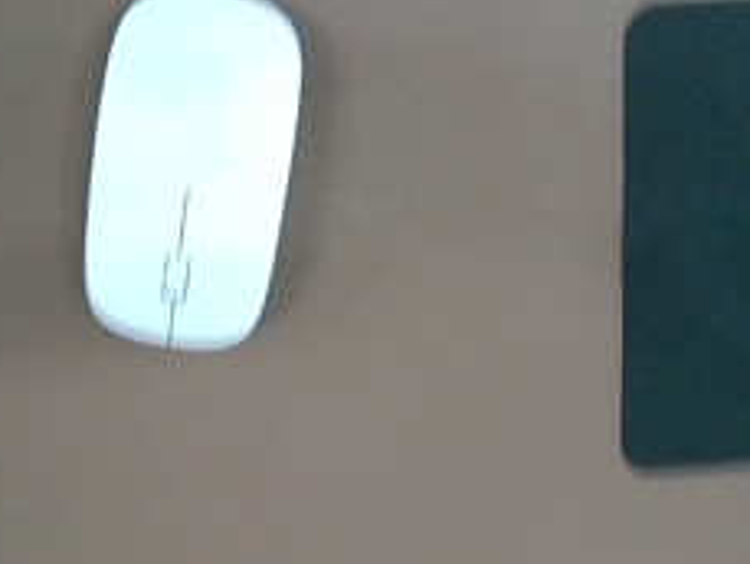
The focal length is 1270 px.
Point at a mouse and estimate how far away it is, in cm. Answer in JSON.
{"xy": [207, 57], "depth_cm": 37.3}
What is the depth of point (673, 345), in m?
0.423
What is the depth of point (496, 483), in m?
0.437
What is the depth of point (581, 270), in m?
0.413
